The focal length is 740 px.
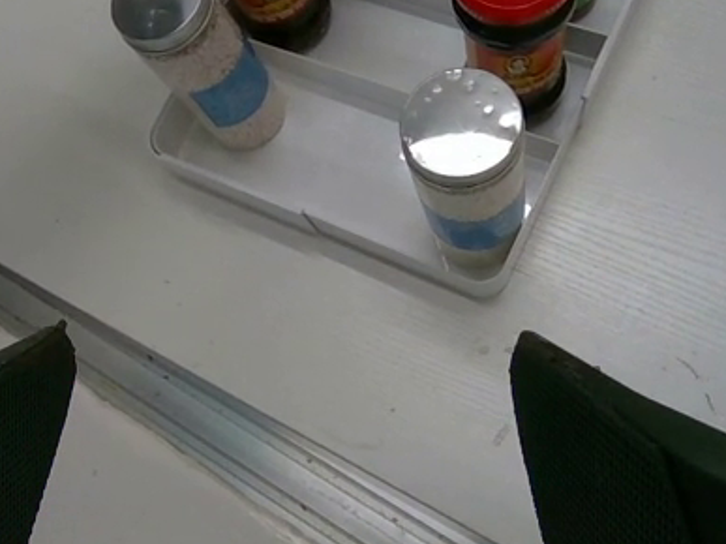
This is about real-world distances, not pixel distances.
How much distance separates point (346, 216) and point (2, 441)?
40.0 centimetres

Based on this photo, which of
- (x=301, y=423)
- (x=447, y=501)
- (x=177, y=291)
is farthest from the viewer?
(x=177, y=291)

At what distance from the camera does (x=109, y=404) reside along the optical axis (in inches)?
19.89

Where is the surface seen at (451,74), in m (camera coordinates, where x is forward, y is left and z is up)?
(0.350, -0.041, 0.094)

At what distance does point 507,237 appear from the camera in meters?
0.434

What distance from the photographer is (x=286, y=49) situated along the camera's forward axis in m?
0.539

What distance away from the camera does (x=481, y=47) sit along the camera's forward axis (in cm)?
41.2

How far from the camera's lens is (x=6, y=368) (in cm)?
11.6

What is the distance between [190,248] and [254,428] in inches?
5.48

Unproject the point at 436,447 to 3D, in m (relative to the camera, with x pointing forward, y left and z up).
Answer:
(0.458, -0.045, -0.108)

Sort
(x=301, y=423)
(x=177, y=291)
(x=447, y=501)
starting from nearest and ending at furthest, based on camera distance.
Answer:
(x=447, y=501) < (x=301, y=423) < (x=177, y=291)

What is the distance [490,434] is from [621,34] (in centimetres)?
27.6

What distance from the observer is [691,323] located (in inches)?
17.57

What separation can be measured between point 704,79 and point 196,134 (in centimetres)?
35.3

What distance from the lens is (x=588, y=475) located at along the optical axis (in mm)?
108

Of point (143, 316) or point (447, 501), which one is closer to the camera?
point (447, 501)

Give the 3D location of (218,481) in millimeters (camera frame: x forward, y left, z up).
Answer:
(476, 94, -136)

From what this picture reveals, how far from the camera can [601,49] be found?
1.594 feet

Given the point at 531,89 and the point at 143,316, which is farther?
the point at 143,316

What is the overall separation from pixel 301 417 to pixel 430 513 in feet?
0.331

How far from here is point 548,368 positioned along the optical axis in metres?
0.127

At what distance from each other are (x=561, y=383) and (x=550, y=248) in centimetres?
36.9

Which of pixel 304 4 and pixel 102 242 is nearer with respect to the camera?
pixel 304 4
